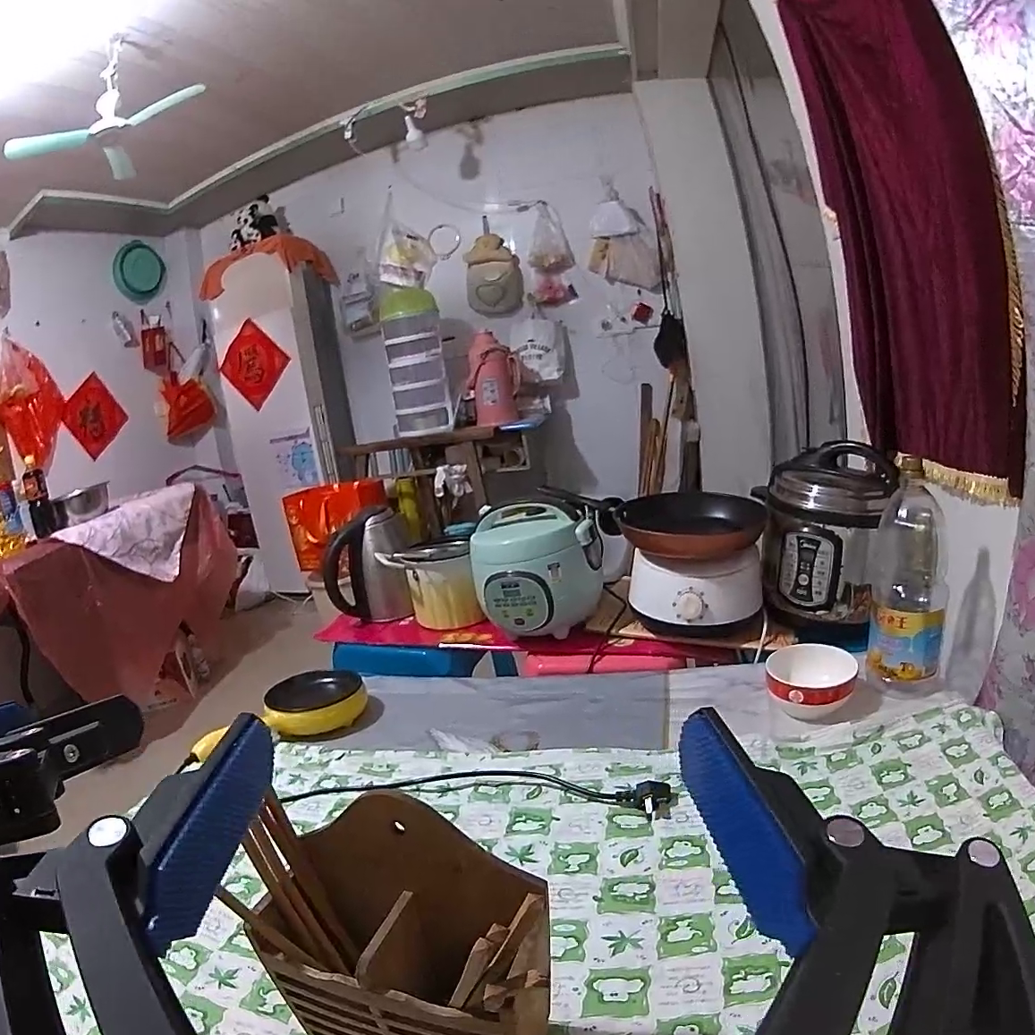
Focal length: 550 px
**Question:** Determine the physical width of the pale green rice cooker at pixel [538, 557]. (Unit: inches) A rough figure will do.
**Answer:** 8 in

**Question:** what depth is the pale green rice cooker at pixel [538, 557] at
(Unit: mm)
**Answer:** 852 mm

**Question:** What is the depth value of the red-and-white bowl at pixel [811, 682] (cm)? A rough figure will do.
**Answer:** 55 cm

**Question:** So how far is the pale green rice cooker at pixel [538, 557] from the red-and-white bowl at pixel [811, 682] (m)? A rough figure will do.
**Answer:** 0.45 m

